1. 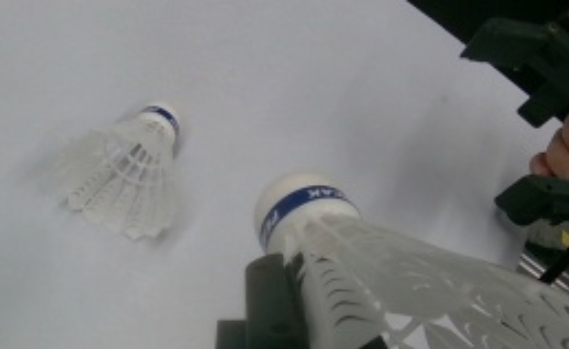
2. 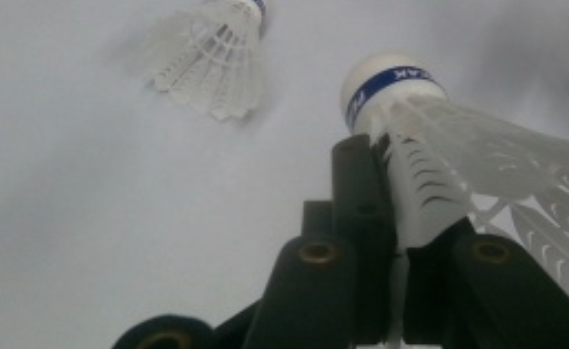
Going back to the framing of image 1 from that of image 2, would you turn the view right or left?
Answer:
right
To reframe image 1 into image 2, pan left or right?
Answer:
left
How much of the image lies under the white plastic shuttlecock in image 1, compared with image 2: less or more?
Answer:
less
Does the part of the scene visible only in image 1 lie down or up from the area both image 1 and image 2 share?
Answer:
up
